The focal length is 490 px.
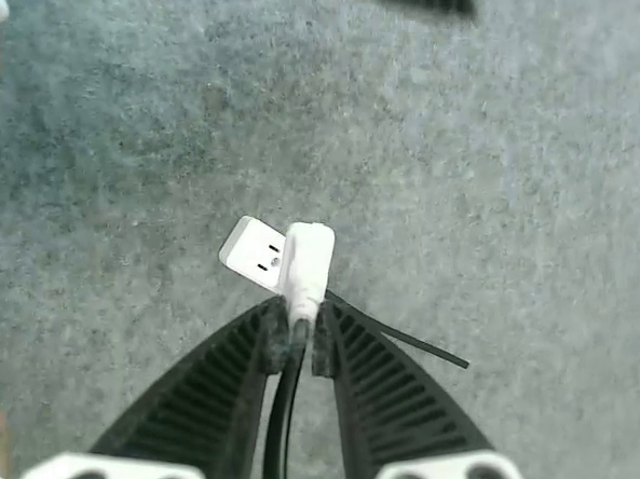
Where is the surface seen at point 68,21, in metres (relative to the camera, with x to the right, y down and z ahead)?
(-0.119, -0.103, 0.235)

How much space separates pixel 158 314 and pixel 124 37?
5.64 inches

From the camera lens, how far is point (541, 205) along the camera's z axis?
347 mm

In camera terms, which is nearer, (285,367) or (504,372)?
(285,367)

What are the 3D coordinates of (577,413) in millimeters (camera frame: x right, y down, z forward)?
(210, 142, 390)

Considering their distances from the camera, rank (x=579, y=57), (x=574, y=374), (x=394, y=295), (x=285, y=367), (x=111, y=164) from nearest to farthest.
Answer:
1. (x=285, y=367)
2. (x=111, y=164)
3. (x=394, y=295)
4. (x=579, y=57)
5. (x=574, y=374)

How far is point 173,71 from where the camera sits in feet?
0.835

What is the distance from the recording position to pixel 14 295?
247 millimetres

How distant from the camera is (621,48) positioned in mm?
351

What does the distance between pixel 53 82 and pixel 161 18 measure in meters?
0.061

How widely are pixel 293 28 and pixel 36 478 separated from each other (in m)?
0.253

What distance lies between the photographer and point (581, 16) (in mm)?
335

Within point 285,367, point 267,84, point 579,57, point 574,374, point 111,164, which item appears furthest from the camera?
point 574,374

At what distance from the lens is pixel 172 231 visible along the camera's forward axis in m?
0.266

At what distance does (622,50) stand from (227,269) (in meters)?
0.326

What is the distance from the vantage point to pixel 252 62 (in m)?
0.267

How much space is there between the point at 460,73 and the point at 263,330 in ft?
0.828

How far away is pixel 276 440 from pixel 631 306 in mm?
392

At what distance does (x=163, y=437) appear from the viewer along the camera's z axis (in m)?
0.083

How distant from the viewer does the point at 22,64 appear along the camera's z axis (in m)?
0.231

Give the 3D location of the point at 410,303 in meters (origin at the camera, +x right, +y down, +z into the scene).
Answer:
(0.060, 0.043, 0.322)

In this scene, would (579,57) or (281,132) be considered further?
(579,57)
